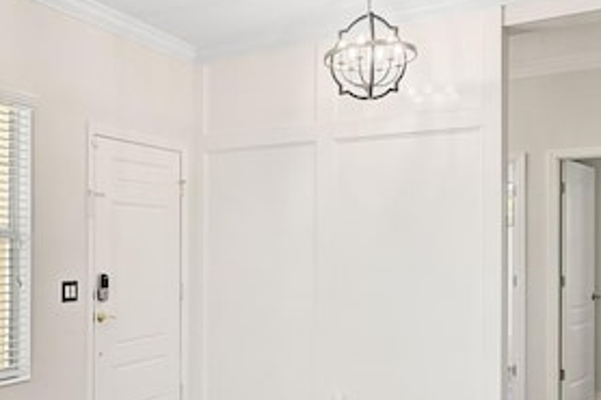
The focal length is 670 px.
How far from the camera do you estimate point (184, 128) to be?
482 centimetres

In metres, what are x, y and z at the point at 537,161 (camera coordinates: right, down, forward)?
(1.83, -0.29, 5.77)

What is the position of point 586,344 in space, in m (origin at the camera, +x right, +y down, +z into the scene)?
(2.39, 1.26, 6.18)

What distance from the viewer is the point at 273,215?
464 centimetres

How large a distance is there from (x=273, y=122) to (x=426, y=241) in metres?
1.31

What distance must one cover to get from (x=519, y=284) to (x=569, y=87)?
1579mm

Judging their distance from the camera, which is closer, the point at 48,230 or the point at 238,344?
the point at 48,230

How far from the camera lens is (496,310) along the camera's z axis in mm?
3937

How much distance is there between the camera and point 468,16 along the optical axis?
13.7 ft

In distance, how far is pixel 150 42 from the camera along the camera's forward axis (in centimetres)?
445

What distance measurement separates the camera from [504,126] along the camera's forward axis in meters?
4.05

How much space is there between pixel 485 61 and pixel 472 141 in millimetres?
453

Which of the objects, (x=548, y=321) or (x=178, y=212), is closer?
(x=178, y=212)

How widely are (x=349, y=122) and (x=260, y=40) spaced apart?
0.86 meters

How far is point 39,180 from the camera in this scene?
353cm

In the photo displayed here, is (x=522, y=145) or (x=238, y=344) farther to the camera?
(x=522, y=145)

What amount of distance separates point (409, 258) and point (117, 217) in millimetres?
1825

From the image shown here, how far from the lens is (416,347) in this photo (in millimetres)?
4162

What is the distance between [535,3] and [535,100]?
6.22 ft

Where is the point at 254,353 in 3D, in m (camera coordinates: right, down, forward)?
(-0.34, 1.08, 4.66)

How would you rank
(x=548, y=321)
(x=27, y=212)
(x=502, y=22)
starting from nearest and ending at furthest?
(x=27, y=212)
(x=502, y=22)
(x=548, y=321)

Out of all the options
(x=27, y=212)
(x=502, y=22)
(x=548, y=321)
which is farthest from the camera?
(x=548, y=321)

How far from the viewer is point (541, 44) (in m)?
5.35
